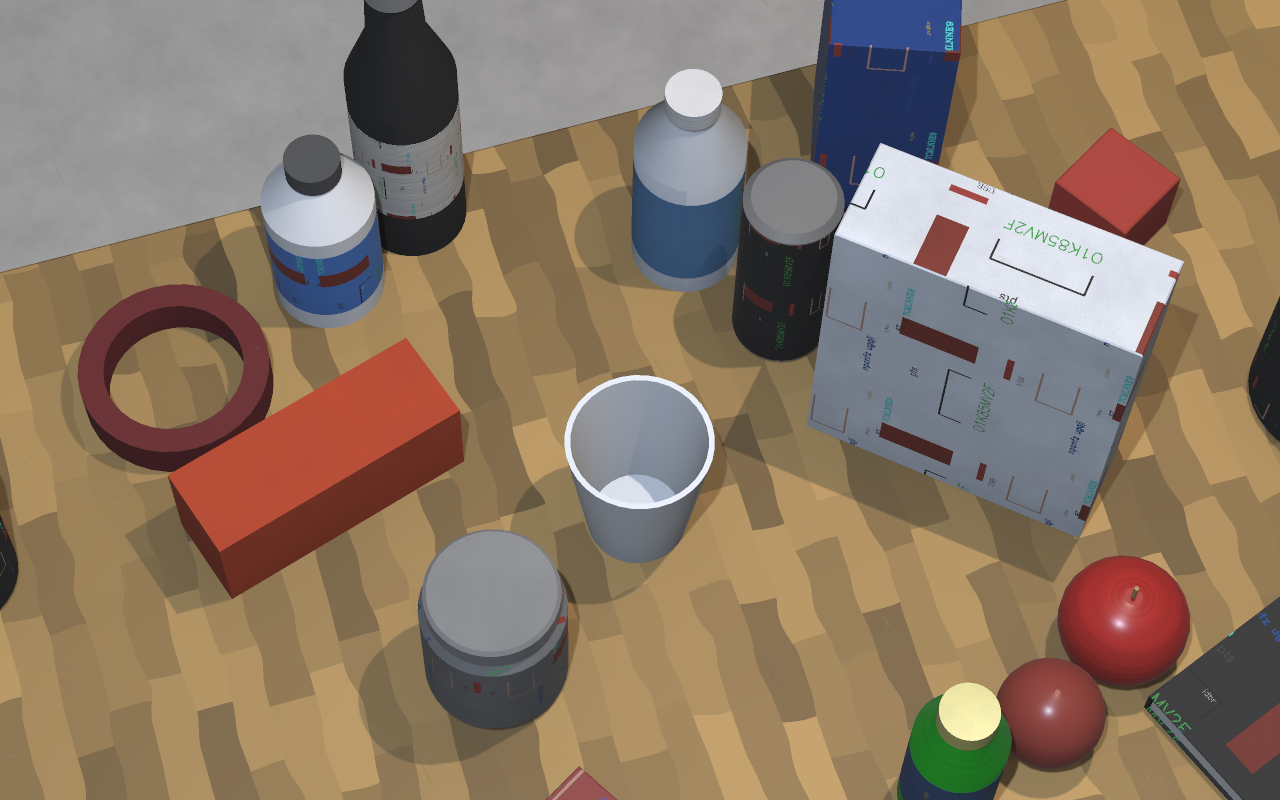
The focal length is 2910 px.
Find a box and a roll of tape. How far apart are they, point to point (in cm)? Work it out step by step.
Box: pixel (883, 82), depth ~ 154.5 cm
Roll of tape: pixel (155, 318), depth ~ 160.8 cm
Gap in the image plane ~ 41.5 cm
Depth gap = 160.8 - 154.5 = 6.3 cm
Total distance = sqrt(gap in the image plane**2 + depth gap**2) = sqrt(41.5**2 + 6.3**2) = 42.0 cm
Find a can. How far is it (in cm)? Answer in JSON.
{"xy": [785, 257], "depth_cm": 151.4}
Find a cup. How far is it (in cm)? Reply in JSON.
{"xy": [638, 463], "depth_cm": 157.0}
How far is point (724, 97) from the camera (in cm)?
169.9
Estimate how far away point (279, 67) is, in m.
2.78
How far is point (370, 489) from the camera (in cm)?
154.3
